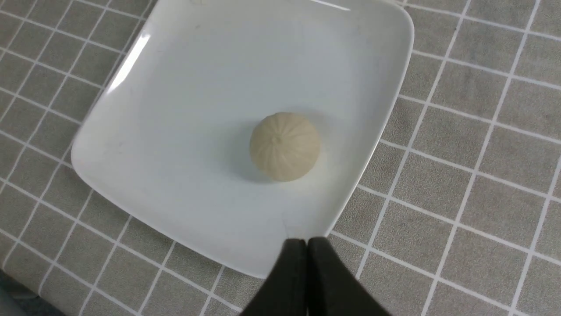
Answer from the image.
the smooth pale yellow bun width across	5.0 cm
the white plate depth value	35.4 cm
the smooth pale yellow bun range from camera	28.1 cm
